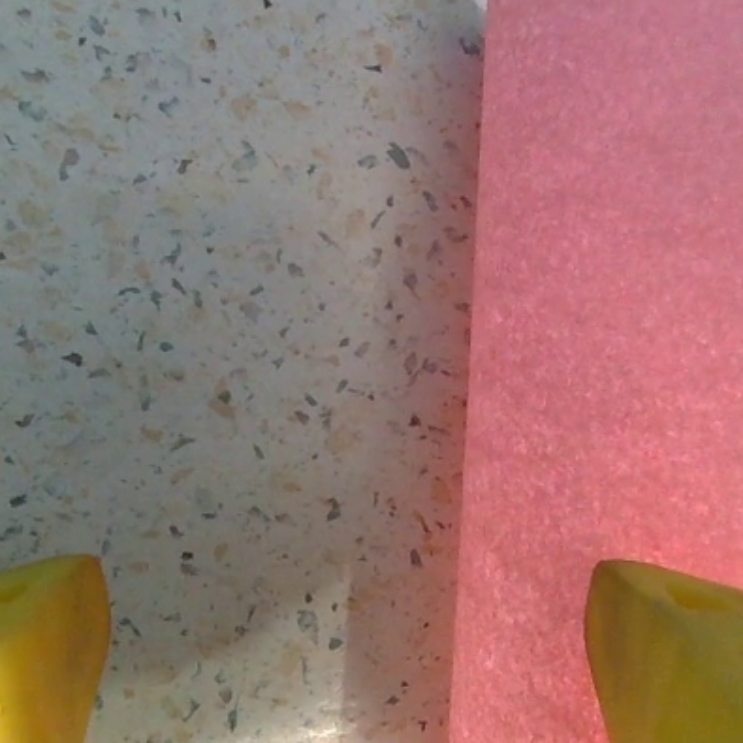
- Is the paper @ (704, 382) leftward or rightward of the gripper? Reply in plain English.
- From the hand's current position, the paper @ (704, 382) is to the right.
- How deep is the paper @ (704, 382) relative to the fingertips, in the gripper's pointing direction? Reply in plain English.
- The gripper's remaining advance to be level with the paper @ (704, 382) is 1.2 centimeters.
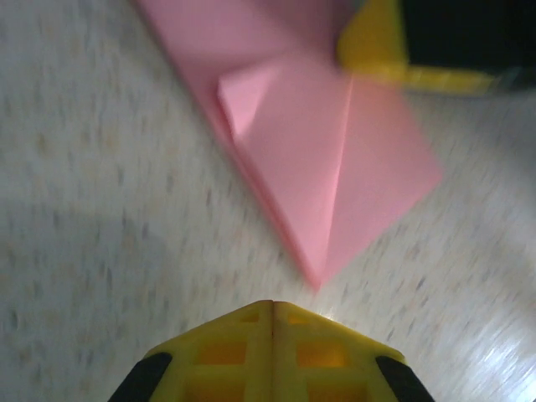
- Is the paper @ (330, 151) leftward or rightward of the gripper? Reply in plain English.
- From the hand's current position, the paper is to the right.
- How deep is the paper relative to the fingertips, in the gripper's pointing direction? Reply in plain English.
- The gripper's remaining advance to be level with the paper is 7.5 centimeters.
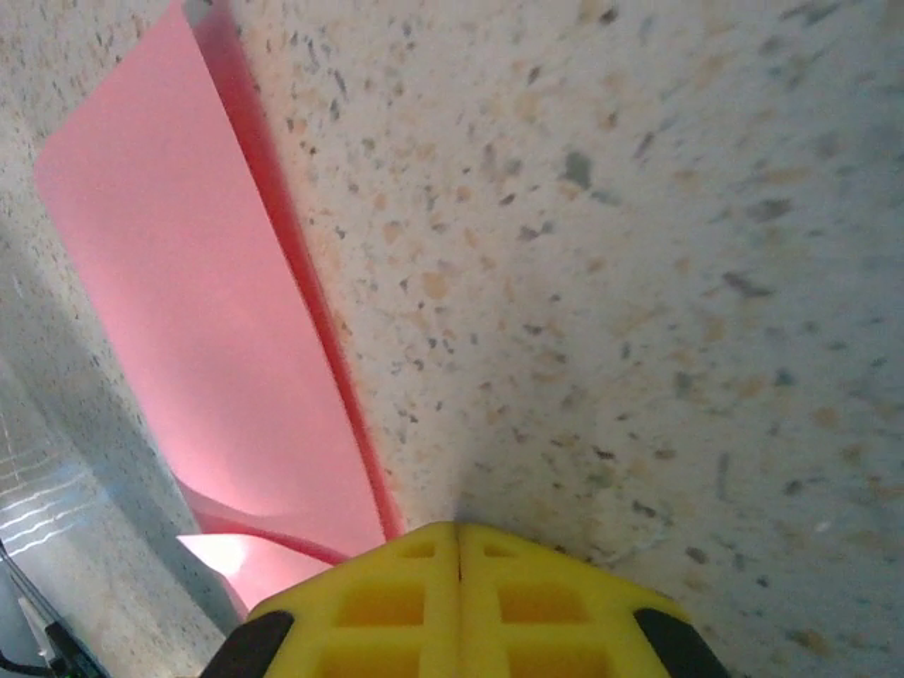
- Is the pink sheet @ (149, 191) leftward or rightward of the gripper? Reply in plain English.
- From the hand's current position, the pink sheet @ (149, 191) is to the left.
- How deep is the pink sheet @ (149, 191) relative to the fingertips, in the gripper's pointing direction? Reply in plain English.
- The gripper's remaining advance to be level with the pink sheet @ (149, 191) is 5.8 centimeters.
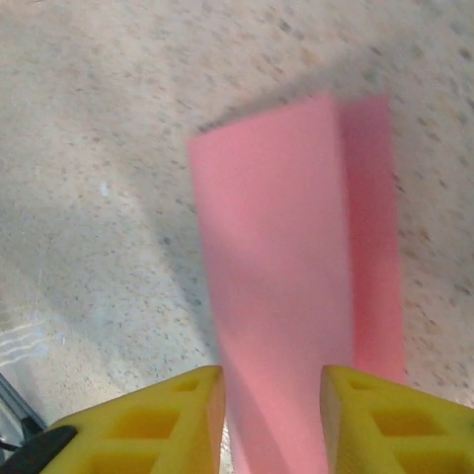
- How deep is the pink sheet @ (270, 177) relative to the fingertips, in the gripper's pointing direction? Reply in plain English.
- The gripper's remaining advance to be level with the pink sheet @ (270, 177) is 8.1 centimeters.
